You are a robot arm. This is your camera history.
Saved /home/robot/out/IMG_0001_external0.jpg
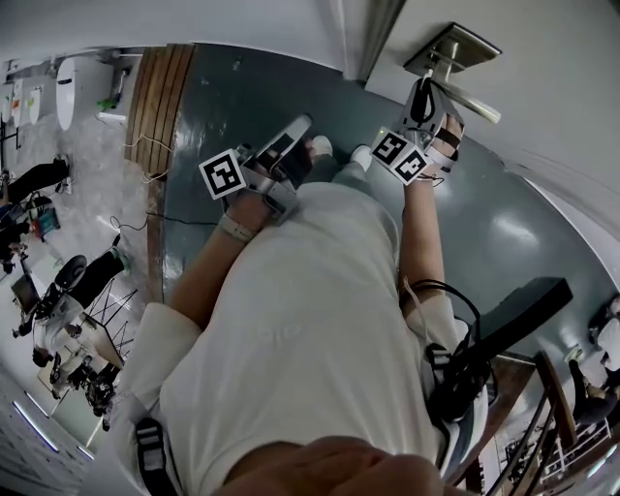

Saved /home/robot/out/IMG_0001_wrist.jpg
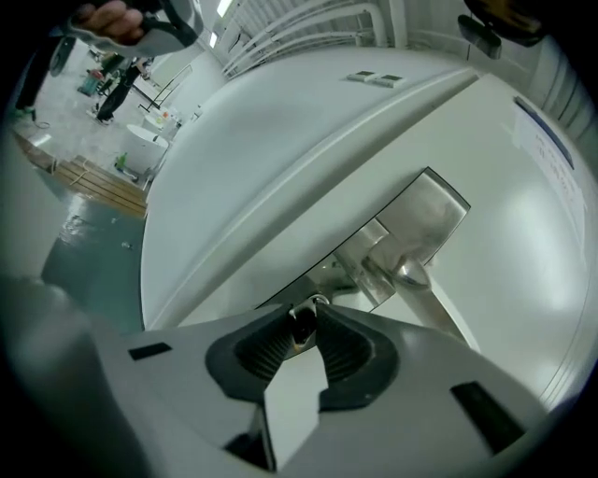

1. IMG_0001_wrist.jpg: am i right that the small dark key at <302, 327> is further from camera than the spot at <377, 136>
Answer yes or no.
no
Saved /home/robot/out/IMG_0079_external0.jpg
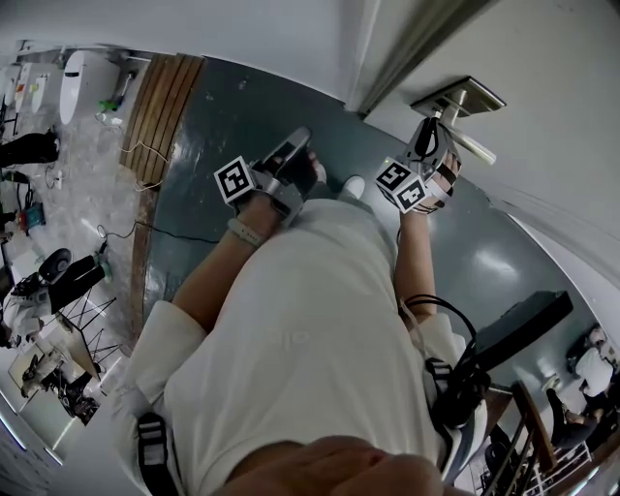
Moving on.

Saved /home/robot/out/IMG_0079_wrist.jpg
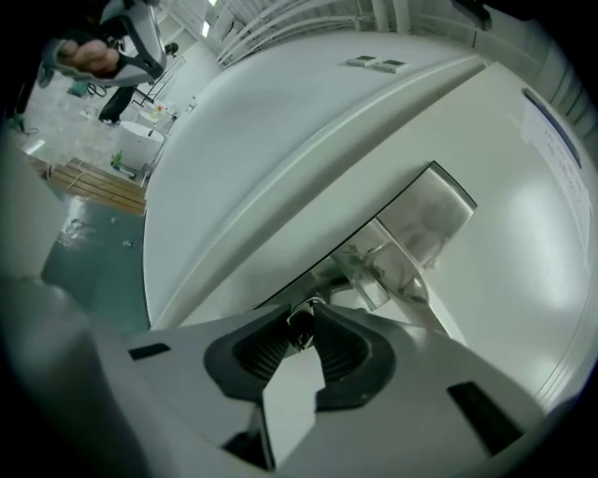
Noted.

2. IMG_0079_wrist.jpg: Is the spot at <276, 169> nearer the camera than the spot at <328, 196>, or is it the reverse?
the spot at <328, 196>
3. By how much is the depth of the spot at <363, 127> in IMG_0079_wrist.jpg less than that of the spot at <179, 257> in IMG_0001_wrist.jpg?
15.4 cm
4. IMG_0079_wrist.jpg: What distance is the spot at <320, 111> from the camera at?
25.2 cm
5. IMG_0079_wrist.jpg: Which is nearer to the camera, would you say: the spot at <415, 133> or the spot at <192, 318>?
the spot at <415, 133>
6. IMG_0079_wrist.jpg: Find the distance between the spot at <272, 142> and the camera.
28.2 cm
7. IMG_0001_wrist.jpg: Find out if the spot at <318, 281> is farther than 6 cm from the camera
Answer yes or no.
yes
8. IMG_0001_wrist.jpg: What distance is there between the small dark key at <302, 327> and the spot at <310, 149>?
29.1 cm
